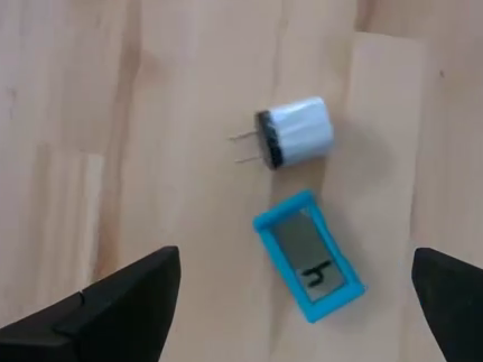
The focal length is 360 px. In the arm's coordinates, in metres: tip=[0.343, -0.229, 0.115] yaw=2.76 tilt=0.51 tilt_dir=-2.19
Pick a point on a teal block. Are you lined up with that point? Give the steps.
Teal block: pixel (309, 257)
Spot straight below the gripper: (259, 263)
Gap right in the picture: about 0.026 m
Gap up in the picture: about 0.003 m
Picture right, in the arm's axes = (cos(yaw), sin(yaw)) = (cos(2.76), sin(2.76)) = (-0.928, 0.372)
Picture up, in the arm's axes = (-sin(yaw), cos(yaw)) = (-0.372, -0.928)
Move = gap right * picture right + gap up * picture up = 0.026 * (-0.928, 0.372) + 0.003 * (-0.372, -0.928) = (-0.025, 0.007) m
Goal = tip + move = (0.343, -0.229) + (-0.025, 0.007) = (0.318, -0.222) m
Distance to move = sqrt((-0.025)^2 + 0.007^2) = 0.026 m
Lined up (within 0.02 m)? 0.026 >= 0.02, so no
